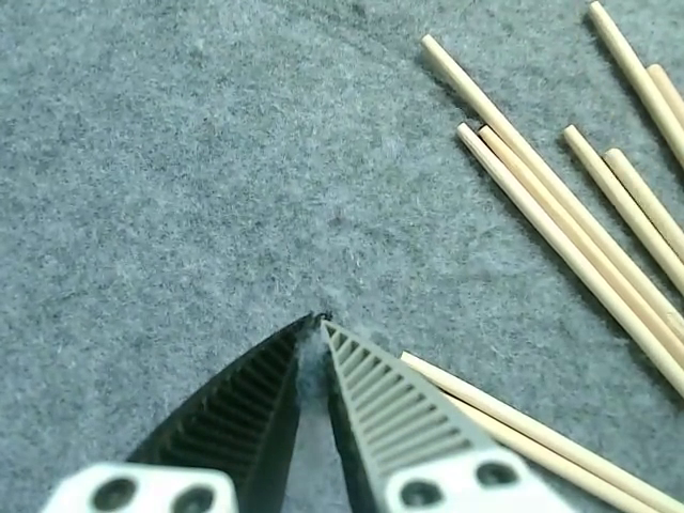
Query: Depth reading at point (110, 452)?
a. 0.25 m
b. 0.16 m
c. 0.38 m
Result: b
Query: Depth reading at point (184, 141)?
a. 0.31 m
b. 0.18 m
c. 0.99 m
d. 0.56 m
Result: b
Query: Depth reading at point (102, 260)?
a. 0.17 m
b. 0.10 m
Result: a
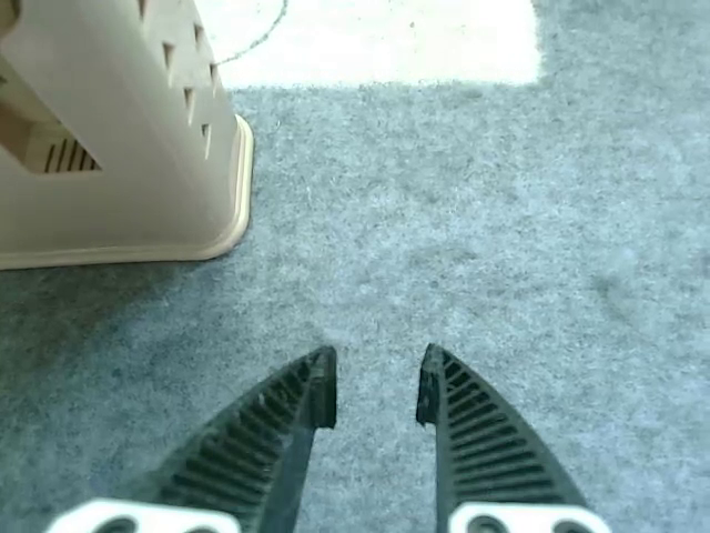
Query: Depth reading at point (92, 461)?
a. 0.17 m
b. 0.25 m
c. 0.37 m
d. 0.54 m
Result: a
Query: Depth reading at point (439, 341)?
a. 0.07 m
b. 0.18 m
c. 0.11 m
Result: b
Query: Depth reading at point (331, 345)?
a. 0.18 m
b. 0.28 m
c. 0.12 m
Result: a
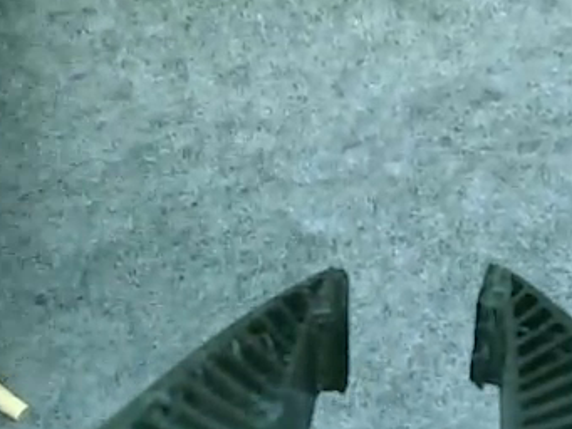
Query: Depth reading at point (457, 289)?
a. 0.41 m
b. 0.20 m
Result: b
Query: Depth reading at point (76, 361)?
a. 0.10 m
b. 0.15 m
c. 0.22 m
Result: c
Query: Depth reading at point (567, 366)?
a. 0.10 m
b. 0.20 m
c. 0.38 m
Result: a
